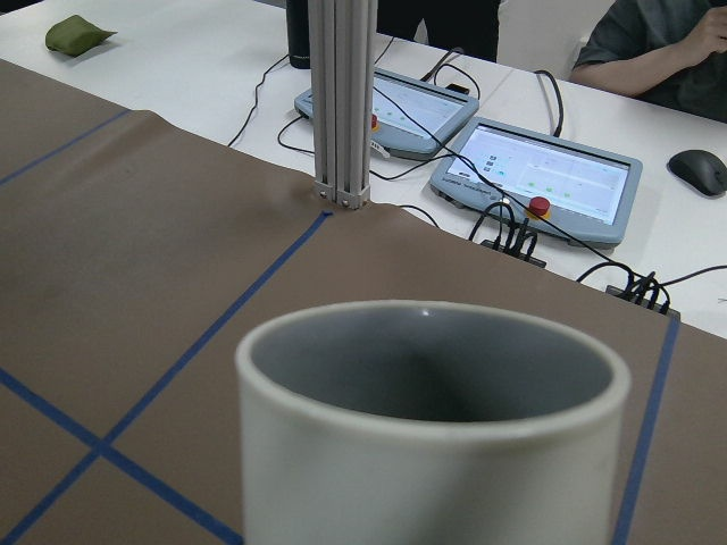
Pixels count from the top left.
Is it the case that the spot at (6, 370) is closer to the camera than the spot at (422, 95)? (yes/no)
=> Yes.
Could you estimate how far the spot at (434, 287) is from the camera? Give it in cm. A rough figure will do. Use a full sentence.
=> The spot at (434, 287) appears at a camera distance of 57 centimeters.
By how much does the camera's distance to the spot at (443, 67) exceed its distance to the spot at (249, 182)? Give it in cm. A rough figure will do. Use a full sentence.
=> Relative to the spot at (249, 182), the spot at (443, 67) is further back by 45 centimeters.
